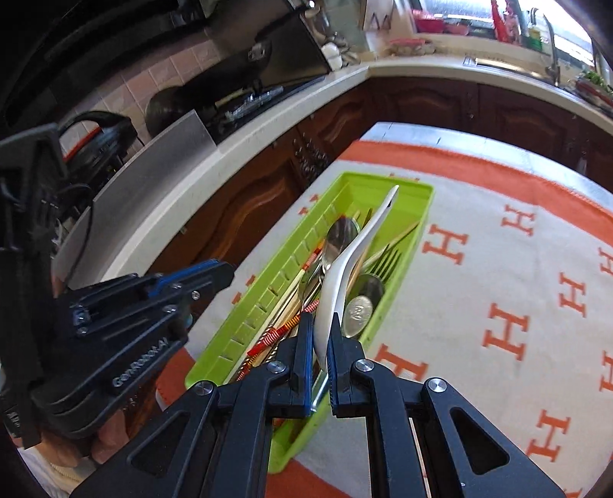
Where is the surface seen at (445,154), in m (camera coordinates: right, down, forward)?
(0.212, -0.178, 0.318)

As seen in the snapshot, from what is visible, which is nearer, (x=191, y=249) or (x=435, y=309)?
(x=435, y=309)

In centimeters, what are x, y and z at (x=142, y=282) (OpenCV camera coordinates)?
(-11.4, 1.3, 12.2)

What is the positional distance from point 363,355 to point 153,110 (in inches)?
35.88

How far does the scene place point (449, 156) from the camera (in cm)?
31.3

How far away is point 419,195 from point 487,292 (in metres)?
0.13

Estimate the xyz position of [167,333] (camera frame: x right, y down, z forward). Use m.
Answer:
(-0.064, 0.030, 0.082)

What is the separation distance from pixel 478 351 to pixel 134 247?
1.367ft

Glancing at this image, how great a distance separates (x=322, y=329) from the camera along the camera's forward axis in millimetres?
109

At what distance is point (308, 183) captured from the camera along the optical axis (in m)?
0.53

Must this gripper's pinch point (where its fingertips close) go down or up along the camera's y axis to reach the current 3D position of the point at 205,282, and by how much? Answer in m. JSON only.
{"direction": "up", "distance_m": 0.024}

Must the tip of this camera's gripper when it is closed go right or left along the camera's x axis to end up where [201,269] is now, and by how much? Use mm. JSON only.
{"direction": "left", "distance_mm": 78}

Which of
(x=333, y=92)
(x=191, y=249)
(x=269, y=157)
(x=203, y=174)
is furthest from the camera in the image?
(x=333, y=92)

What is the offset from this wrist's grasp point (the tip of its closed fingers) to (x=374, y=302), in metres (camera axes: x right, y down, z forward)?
(0.049, -0.001, 0.071)

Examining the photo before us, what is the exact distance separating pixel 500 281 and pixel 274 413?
0.23m

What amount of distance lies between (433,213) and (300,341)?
23.5 centimetres

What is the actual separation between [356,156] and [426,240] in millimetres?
222

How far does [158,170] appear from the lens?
29.6 cm

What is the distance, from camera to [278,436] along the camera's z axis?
0.531 ft

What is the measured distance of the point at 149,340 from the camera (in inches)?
2.75

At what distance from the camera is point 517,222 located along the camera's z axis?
20.8 centimetres

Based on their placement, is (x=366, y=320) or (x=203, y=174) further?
(x=203, y=174)

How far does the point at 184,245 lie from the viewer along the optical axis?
33.8cm

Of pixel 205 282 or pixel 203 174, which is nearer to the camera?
pixel 205 282

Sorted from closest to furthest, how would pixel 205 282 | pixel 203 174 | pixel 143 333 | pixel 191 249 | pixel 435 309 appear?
1. pixel 143 333
2. pixel 205 282
3. pixel 435 309
4. pixel 203 174
5. pixel 191 249

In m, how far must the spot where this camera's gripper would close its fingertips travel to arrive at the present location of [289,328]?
0.09

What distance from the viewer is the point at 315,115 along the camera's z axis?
0.47 m
